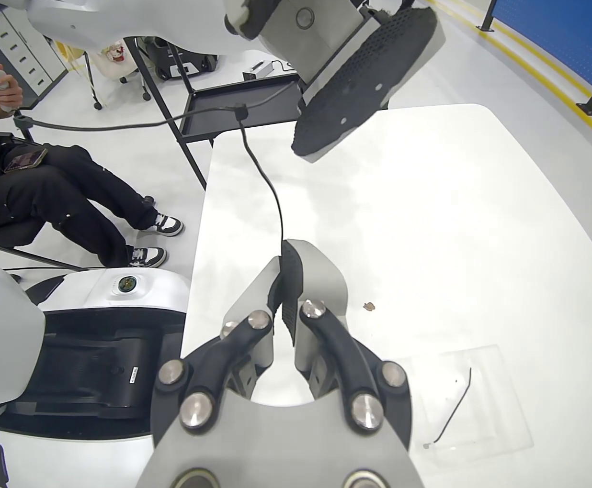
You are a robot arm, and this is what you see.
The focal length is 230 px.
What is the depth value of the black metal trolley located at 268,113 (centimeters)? 78.8 centimeters
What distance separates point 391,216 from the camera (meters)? 0.358 meters
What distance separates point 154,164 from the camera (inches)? 49.3 inches
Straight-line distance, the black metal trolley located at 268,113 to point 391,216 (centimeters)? 63.9 centimeters
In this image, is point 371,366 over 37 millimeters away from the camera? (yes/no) yes
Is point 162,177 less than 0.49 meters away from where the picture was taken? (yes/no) no
